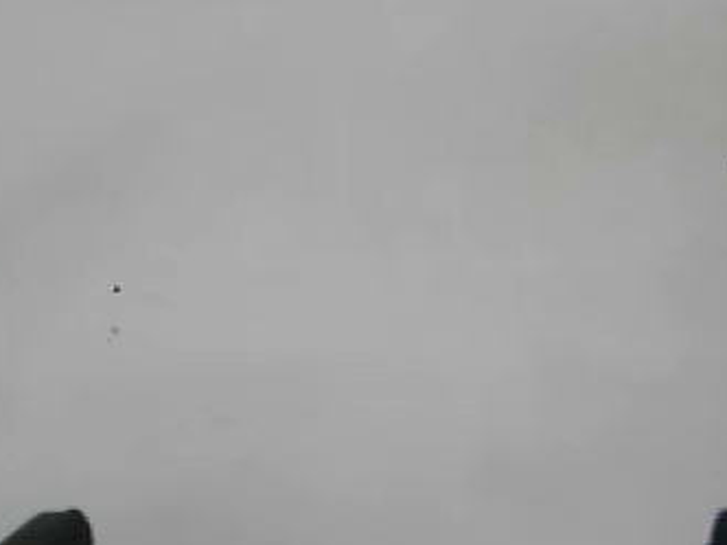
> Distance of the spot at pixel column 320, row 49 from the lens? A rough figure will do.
Roughly 52 centimeters.
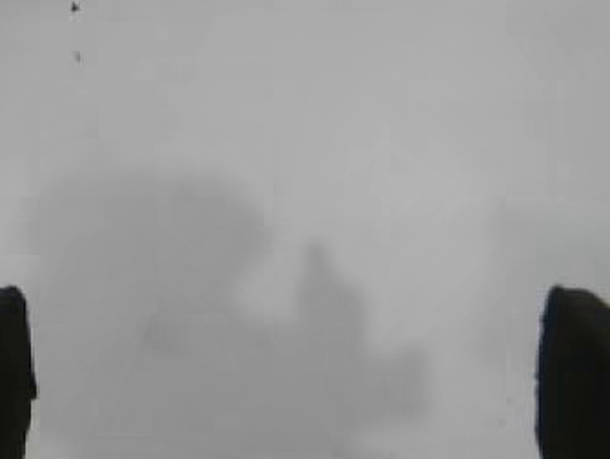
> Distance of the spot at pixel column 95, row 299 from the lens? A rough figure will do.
Roughly 36 centimeters.
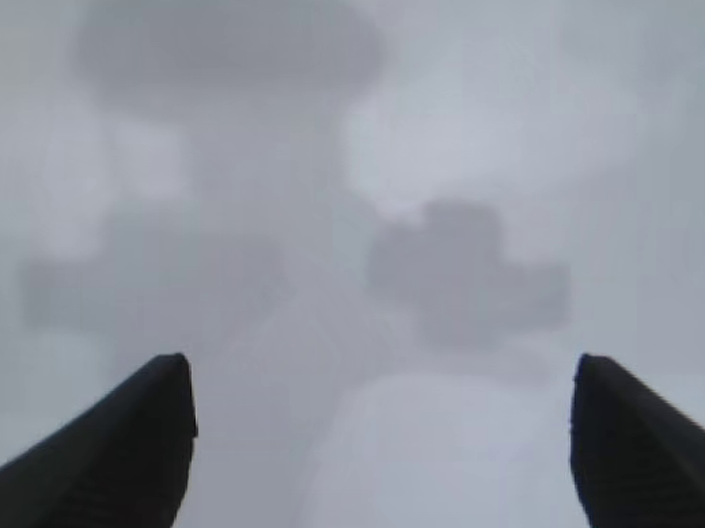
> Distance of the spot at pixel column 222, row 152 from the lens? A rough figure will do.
Roughly 23 centimeters.
